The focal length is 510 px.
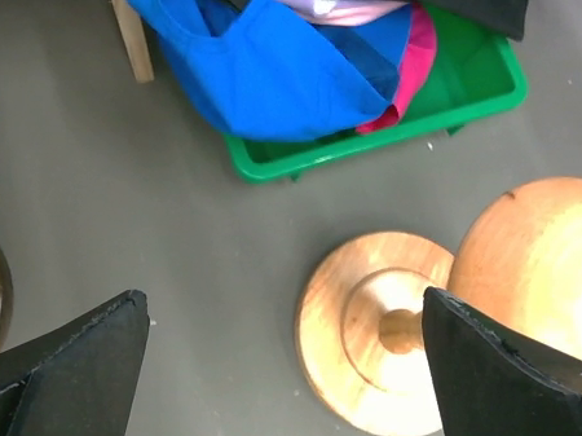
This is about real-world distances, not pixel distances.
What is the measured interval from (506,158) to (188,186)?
28.6cm

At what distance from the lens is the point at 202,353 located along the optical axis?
14.65 inches

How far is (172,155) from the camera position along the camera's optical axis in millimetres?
407

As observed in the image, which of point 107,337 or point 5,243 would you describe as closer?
point 107,337

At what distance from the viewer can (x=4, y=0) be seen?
41.3cm

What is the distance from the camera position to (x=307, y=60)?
308 mm

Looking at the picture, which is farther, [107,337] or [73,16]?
[73,16]

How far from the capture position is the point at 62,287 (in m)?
0.365

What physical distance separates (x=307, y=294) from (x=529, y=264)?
210 millimetres

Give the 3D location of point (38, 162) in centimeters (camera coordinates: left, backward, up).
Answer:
(19.5, -38.5, 4.3)

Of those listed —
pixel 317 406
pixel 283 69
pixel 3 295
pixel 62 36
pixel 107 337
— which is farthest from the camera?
pixel 62 36

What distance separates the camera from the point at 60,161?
1.275 ft

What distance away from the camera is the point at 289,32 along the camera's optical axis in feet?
0.999

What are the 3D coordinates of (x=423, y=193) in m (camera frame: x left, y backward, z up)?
(-0.114, -0.439, 0.021)

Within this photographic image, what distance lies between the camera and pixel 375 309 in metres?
0.376

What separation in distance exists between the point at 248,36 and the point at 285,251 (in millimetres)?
172

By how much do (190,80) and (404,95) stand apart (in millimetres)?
170

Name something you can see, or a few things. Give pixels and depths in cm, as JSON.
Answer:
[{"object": "bright blue cap", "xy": [260, 66], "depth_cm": 29.6}]
